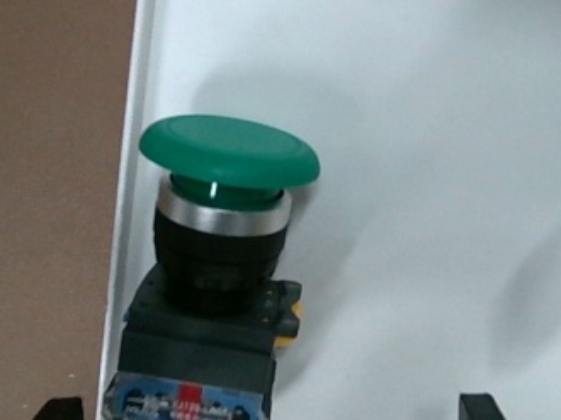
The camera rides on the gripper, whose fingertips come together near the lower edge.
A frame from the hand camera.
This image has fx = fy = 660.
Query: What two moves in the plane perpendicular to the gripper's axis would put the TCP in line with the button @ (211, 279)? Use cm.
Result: 1.7 cm to the left, then 2.8 cm up.
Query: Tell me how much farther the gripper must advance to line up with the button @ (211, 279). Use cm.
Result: 2.1 cm.
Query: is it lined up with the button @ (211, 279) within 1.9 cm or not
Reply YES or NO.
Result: NO.
